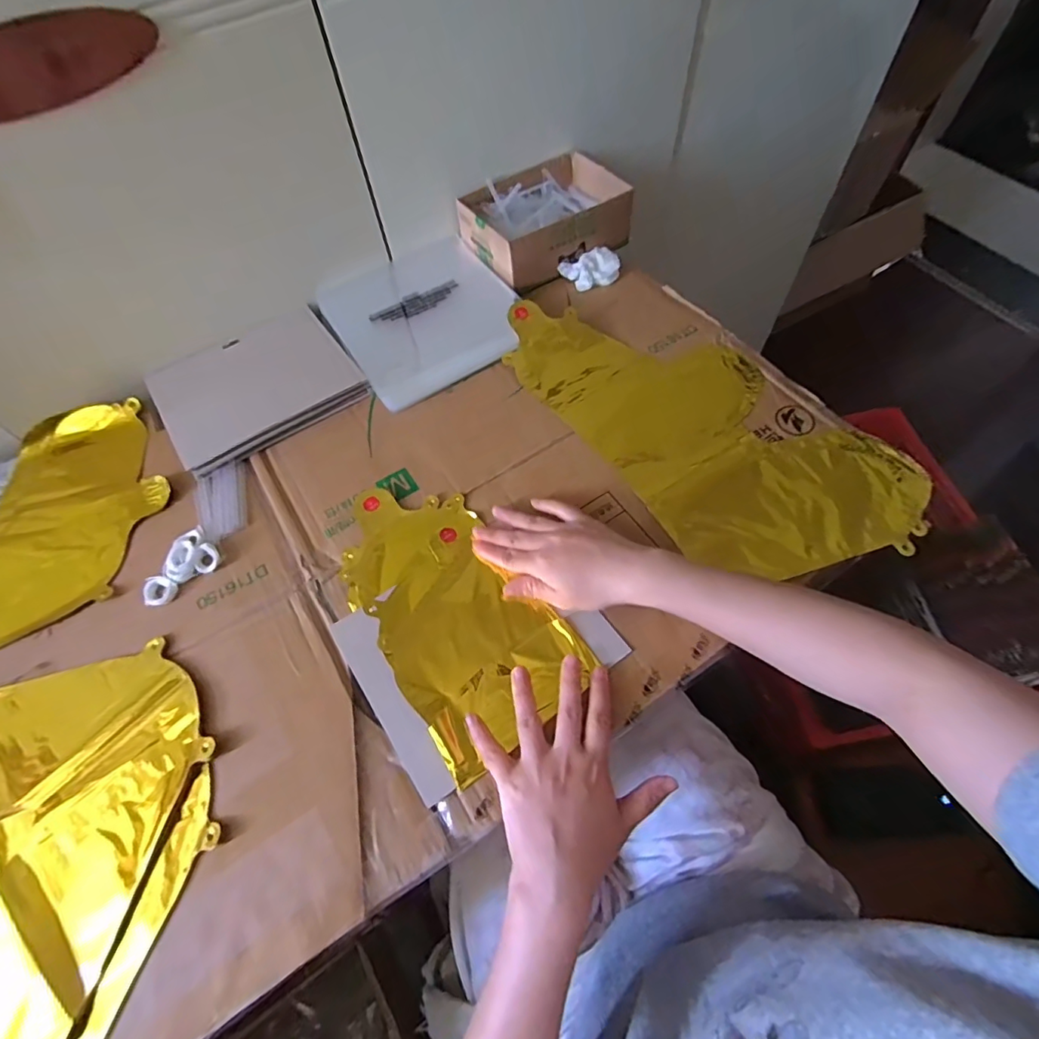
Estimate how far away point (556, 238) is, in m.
0.641
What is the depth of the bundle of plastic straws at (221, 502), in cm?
51.5
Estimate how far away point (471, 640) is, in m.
0.443
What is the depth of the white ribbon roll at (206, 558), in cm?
46.6
